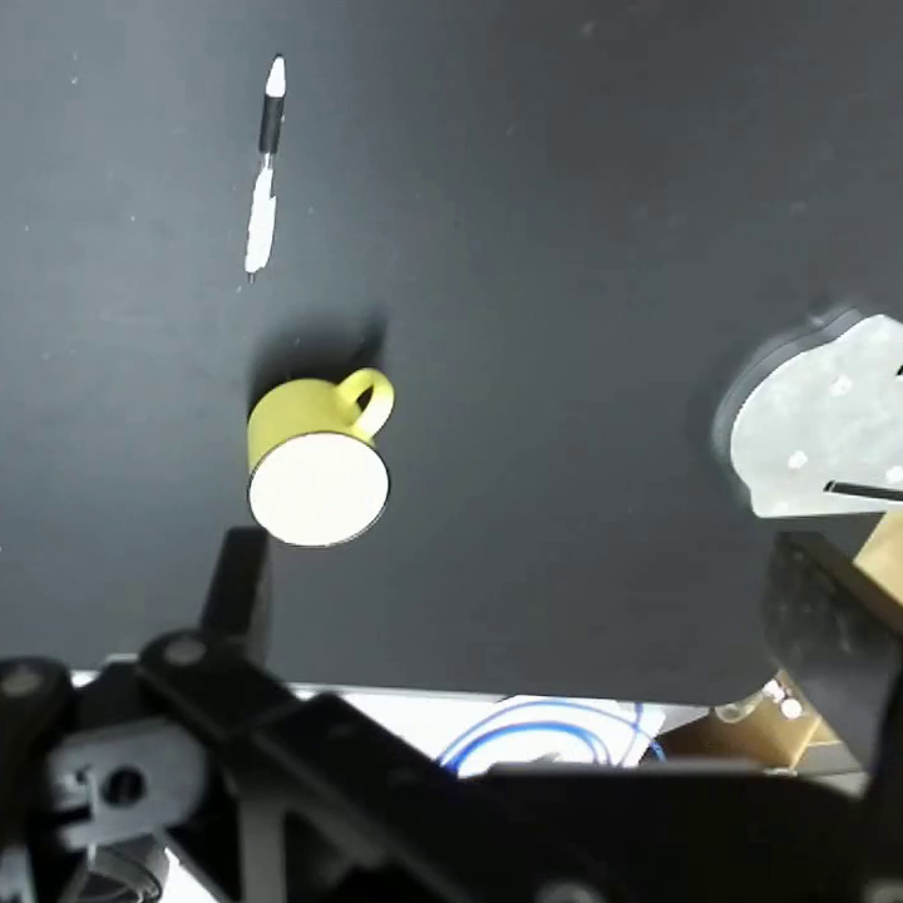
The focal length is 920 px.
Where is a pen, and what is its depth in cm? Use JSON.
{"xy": [265, 188], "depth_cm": 58.2}
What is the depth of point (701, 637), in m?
0.90
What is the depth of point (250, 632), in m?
0.13
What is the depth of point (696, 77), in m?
0.59
